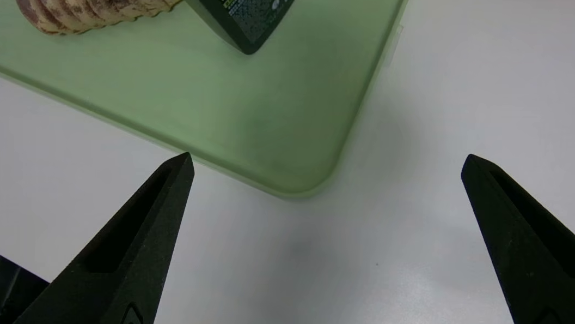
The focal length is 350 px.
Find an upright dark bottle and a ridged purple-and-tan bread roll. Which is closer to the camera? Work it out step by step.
Upright dark bottle: pixel (243, 10), depth ≈ 21.2 cm
Ridged purple-and-tan bread roll: pixel (85, 4), depth ≈ 25.2 cm
Depths: 21.2 < 25.2
Answer: upright dark bottle
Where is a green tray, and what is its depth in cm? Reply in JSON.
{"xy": [249, 125], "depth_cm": 25.9}
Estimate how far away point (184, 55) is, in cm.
27.1
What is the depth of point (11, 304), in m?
0.425
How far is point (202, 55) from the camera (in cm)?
26.8
